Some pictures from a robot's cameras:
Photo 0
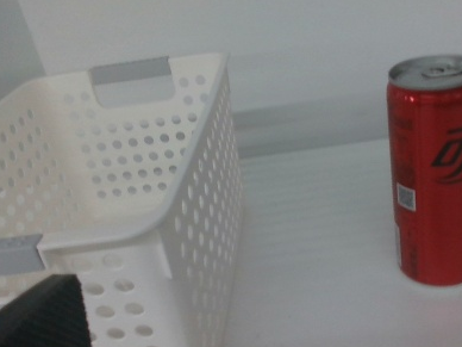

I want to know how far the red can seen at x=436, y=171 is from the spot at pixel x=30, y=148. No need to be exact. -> That's roughly 12 in.
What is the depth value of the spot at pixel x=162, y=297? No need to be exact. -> Estimated at 10 in.
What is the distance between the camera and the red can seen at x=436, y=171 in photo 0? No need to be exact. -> 12 in, roughly.
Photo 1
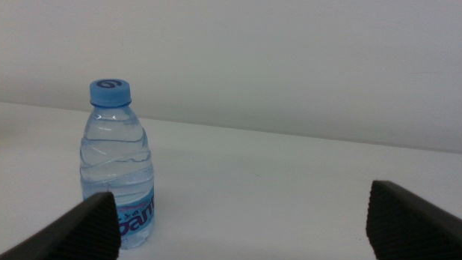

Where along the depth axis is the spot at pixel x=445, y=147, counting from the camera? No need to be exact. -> It's roughly 25 in from the lens.
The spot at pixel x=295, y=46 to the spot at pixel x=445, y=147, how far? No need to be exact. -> ~14 in
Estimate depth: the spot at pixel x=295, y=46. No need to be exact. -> It's 23 in away.
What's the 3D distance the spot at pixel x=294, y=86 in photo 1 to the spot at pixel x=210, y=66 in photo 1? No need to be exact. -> Around 6 in, point to point.
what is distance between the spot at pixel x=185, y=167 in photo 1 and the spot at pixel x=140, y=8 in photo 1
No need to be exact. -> 11 in
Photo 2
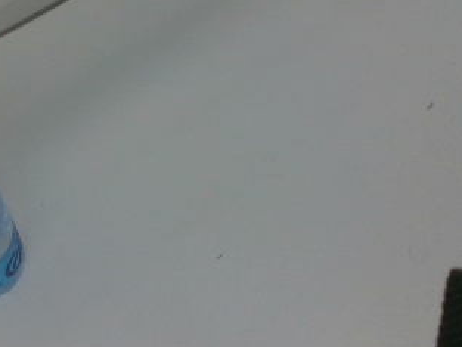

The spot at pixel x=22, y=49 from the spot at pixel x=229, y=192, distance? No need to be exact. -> I'd say 10 in.
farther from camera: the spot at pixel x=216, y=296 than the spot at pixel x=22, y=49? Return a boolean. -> false
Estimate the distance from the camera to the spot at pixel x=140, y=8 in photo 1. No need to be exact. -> It's roughly 22 in from the lens.
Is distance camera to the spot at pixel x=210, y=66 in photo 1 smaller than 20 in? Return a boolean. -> false
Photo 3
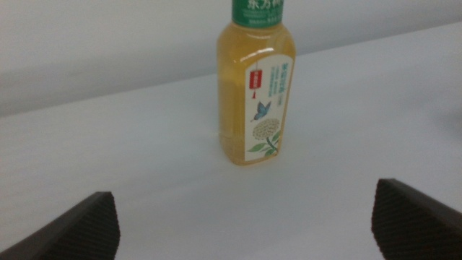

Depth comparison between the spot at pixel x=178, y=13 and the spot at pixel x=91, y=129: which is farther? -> I think the spot at pixel x=178, y=13.
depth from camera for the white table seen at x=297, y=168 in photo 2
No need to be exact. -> 22 in or so.
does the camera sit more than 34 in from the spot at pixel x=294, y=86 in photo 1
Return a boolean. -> false
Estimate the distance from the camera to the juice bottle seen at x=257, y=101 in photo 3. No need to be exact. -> Maybe 11 in.
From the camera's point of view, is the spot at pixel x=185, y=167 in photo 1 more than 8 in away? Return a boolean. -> true
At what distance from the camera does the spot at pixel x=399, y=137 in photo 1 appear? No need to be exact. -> Roughly 25 in.
